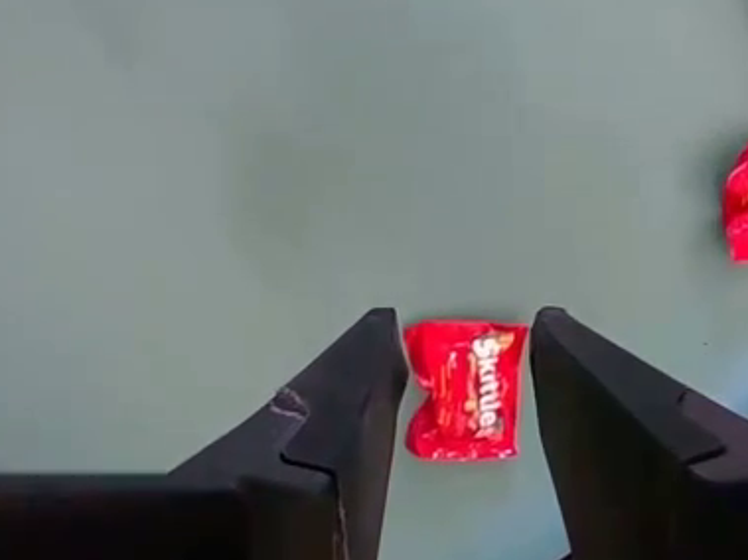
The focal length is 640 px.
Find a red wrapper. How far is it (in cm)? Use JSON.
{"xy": [464, 351], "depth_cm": 35.1}
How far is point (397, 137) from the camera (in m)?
0.333
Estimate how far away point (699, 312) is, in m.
0.394
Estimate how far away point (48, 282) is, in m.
0.304
